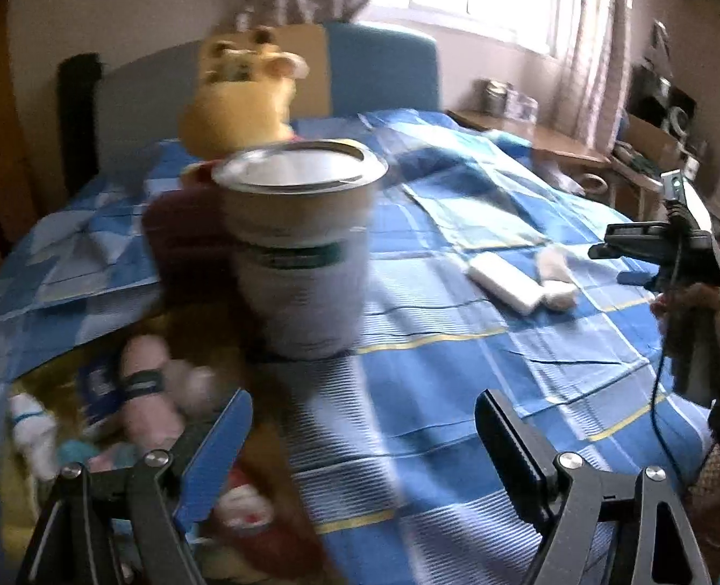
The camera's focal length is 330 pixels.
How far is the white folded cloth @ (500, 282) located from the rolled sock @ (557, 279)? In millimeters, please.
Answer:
93 millimeters
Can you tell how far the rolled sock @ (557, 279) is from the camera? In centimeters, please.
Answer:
38.0 centimeters
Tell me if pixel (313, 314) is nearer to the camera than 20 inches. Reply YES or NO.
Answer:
YES
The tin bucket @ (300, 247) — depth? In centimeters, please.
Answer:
21.8 centimeters
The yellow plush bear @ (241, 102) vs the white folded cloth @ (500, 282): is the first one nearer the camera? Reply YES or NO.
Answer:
YES
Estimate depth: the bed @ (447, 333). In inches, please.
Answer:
12.9 inches
